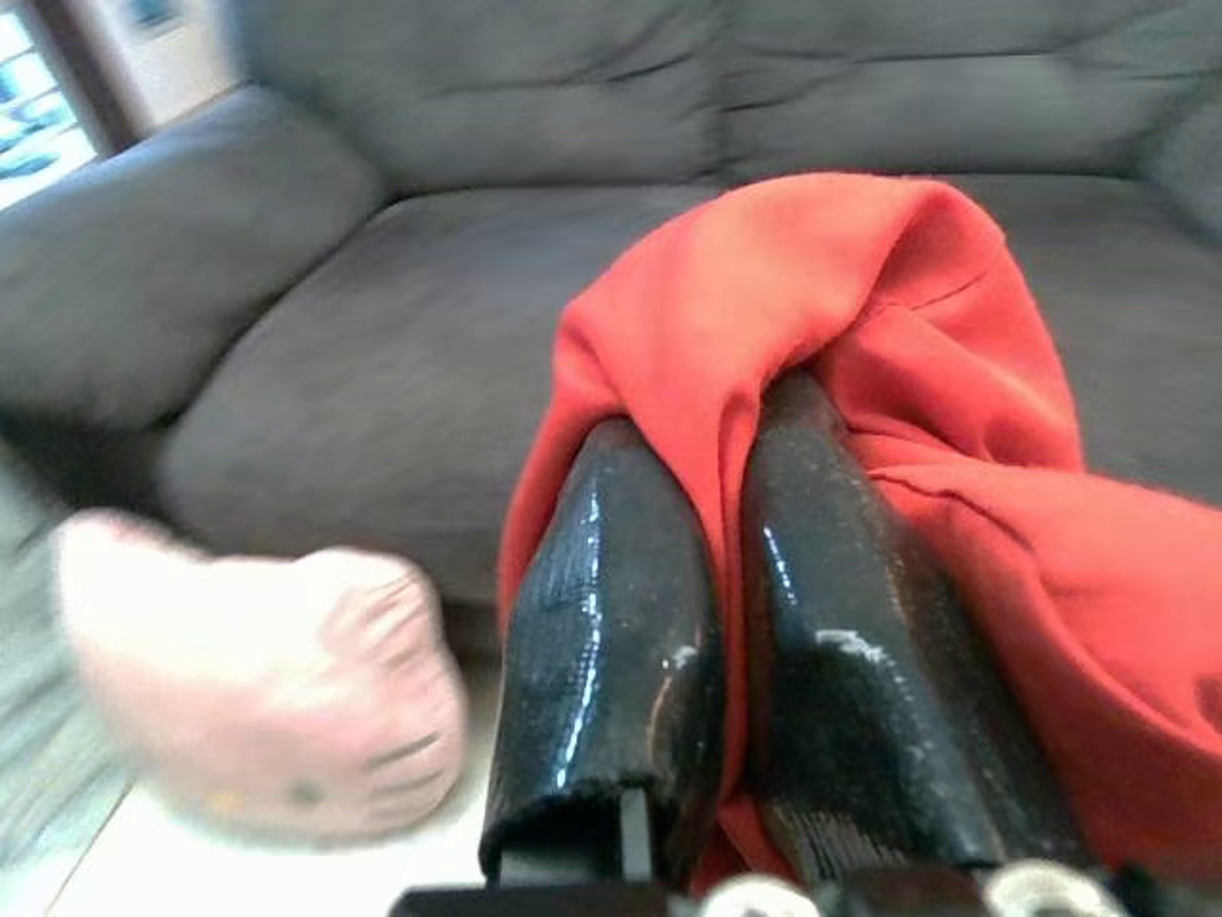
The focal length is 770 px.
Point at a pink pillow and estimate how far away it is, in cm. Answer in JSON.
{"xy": [287, 698], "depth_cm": 70.3}
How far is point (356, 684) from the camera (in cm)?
69.9
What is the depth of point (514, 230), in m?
0.866
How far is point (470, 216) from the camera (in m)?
0.919
